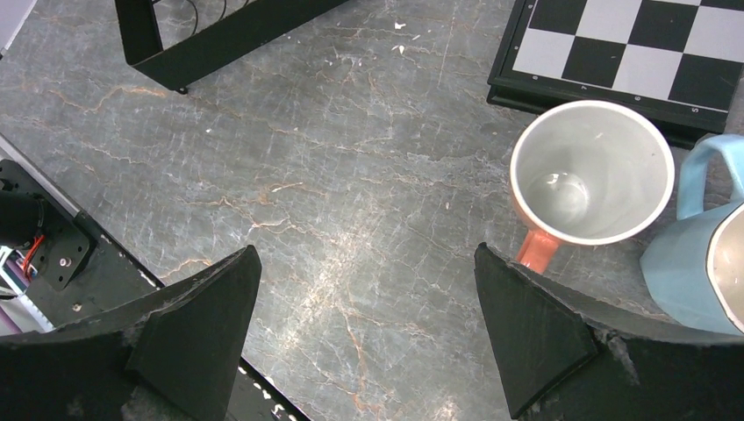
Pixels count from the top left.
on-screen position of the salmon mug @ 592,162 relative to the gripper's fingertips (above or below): above
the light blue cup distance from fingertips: 0.172 meters
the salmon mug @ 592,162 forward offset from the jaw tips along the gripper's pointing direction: 0.114 meters
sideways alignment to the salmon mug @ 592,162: right 0.159 meters
